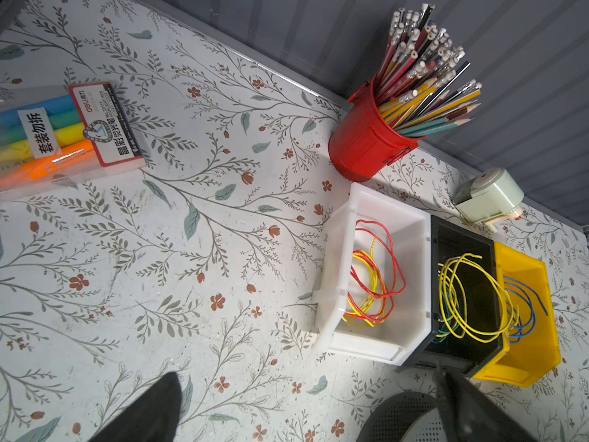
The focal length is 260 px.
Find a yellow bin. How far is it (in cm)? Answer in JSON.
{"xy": [530, 359], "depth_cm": 40.4}
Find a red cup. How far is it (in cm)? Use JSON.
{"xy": [365, 145], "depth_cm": 34.8}
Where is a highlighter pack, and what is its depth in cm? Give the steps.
Pixel: (36, 142)
Opposite edges: (29, 88), (53, 188)
Apparent span = sqrt((53 - 29)^2 + (188 - 88)^2) = 103 px
True span: about 10.1 cm
Depth = focal length * true span / apparent span = 260 * 10.1 / 103 = 25.5 cm
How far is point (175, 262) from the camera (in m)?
0.29
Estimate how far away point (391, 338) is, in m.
0.34
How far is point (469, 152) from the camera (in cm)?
54.9
